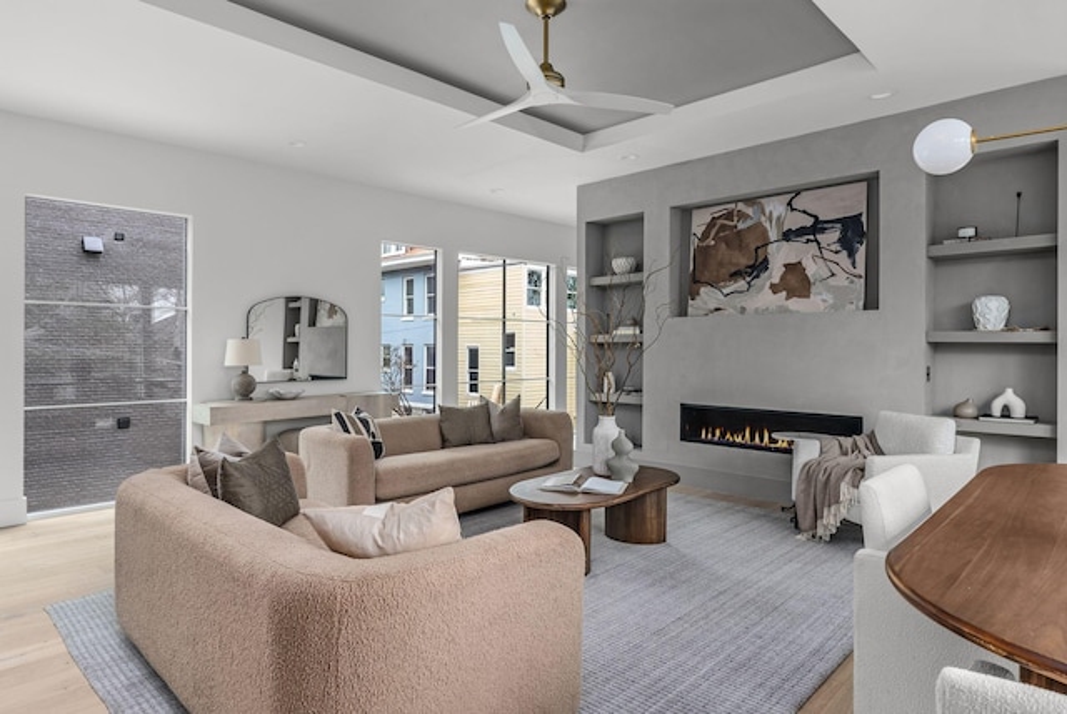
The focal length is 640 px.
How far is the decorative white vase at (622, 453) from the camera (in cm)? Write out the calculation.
Endpoints: (619, 431), (631, 482)
Physical span ≈ 31.7 cm
Span in pixels = √((631 − 619)² + (482 − 431)²) = 52 px
Distance = focal length × physical span / span in pixels = 640 × 31.7 / 52 = 390.2 cm
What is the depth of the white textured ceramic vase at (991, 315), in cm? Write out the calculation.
Endpoints: (971, 309), (1010, 309)
Physical span ≈ 25.6 cm
Span in pixels = 1010 − 971 = 39 px
Distance = focal length × physical span / span in pixels = 640 × 25.6 / 39 = 420.1 cm
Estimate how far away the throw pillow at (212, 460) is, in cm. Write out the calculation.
Endpoints: (230, 436), (193, 488)
Physical span ≈ 24.6 cm
Span in pixels = √((230 − 193)² + (488 − 436)²) = 64 px
Distance = focal length × physical span / span in pixels = 640 × 24.6 / 64 = 246.0 cm
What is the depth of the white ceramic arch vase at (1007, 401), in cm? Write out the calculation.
Endpoints: (989, 407), (1026, 407)
Physical span ≈ 24.0 cm
Span in pixels = 1026 − 989 = 37 px
Distance = focal length × physical span / span in pixels = 640 × 24.0 / 37 = 415.1 cm
